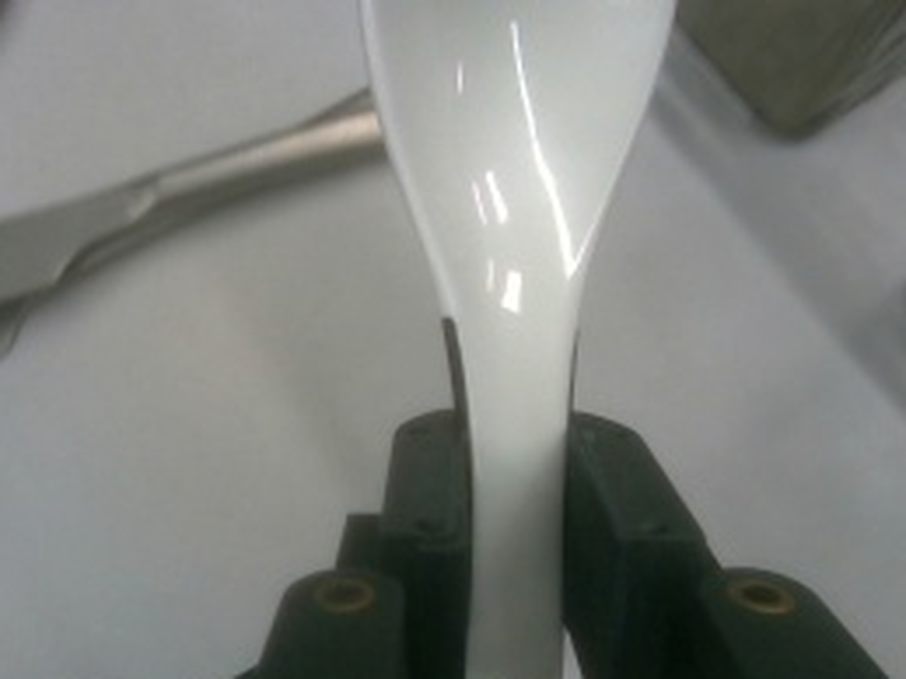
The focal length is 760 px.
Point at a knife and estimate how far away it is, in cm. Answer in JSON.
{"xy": [5, 260], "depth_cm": 19.4}
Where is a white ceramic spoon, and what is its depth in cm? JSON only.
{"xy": [512, 78], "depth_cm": 8.1}
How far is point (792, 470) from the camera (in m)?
0.186
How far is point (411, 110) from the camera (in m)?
0.082
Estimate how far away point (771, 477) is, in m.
0.186
